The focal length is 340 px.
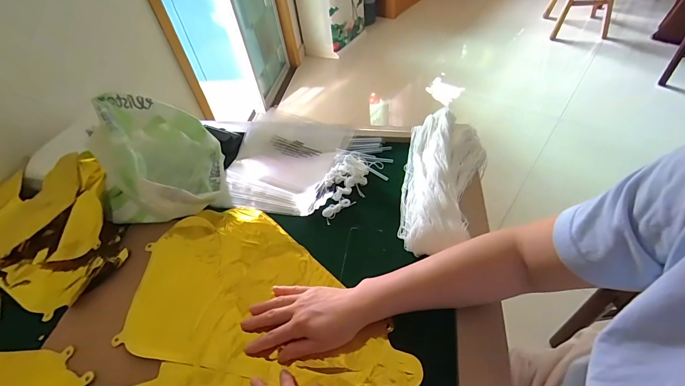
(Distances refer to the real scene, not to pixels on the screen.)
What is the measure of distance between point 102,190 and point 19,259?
157 mm

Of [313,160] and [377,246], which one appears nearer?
[377,246]

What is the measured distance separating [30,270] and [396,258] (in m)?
0.582

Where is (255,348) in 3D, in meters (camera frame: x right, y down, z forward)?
(-0.108, 0.194, 0.424)

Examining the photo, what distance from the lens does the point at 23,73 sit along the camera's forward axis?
44.44 inches

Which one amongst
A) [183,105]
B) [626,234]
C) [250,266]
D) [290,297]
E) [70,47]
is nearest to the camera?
[626,234]

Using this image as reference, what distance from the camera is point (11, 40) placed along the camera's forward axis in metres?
1.084

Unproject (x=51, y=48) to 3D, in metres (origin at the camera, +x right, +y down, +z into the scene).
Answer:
(-0.975, -0.485, 1.135)

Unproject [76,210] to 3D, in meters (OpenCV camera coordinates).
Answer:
(-0.443, 0.029, 0.566)

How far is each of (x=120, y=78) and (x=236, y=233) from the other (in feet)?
3.491

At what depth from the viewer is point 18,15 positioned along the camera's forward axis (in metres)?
1.062

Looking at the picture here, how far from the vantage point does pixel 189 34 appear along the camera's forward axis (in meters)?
2.290

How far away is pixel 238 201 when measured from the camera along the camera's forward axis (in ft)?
2.008

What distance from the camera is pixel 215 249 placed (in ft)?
1.749

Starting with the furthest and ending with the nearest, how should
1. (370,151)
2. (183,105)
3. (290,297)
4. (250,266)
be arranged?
(183,105), (370,151), (250,266), (290,297)

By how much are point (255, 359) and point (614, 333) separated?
1.222 ft

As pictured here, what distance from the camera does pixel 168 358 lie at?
426 mm

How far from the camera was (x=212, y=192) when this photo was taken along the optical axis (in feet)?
1.897

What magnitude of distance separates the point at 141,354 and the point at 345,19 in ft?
9.002

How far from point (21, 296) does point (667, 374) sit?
761mm

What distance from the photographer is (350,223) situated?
55.3cm

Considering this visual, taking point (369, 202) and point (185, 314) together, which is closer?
point (185, 314)

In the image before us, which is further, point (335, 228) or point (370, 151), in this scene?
point (370, 151)
